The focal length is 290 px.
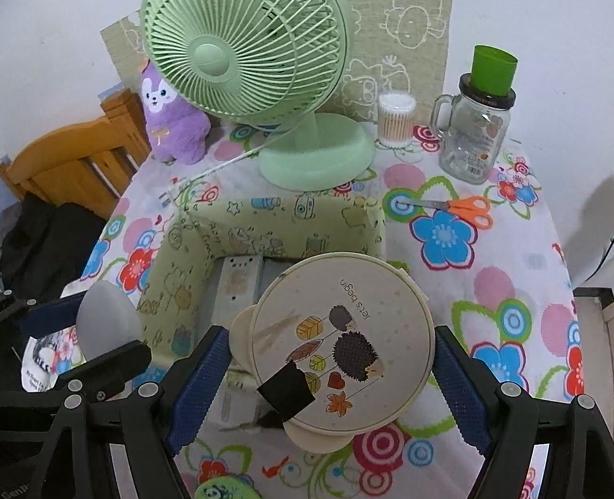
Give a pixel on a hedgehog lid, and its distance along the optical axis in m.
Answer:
(341, 345), 0.105 m

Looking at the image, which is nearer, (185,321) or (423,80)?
(185,321)

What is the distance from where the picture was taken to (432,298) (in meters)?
0.28

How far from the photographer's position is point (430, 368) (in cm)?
9.5

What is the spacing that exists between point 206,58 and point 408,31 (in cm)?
29.6

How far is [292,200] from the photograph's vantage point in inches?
9.58

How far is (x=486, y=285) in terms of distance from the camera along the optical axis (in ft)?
0.89

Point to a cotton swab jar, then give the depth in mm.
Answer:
(397, 119), 364 mm

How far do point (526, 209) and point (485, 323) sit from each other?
0.19 m

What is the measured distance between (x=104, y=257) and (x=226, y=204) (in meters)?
0.29

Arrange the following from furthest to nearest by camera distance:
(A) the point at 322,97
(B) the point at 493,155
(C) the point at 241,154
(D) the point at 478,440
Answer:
(C) the point at 241,154, (B) the point at 493,155, (A) the point at 322,97, (D) the point at 478,440

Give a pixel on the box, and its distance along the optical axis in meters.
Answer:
(280, 218), 0.256 meters

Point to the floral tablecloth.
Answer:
(497, 279)

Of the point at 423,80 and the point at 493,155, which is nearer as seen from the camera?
the point at 493,155

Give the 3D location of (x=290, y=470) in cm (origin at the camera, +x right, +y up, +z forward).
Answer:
(-1.9, -20.1, 20.8)

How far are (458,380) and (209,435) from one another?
0.847 ft

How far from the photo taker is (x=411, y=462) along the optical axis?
0.639 ft

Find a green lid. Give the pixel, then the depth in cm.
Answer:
[494,72], 21.8 cm

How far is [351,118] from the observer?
463mm

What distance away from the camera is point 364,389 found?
0.10 metres

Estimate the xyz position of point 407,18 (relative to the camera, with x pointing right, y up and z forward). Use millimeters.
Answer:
(132, 326, 293)

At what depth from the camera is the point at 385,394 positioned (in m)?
0.10

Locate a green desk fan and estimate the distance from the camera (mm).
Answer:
(257, 72), 207 mm
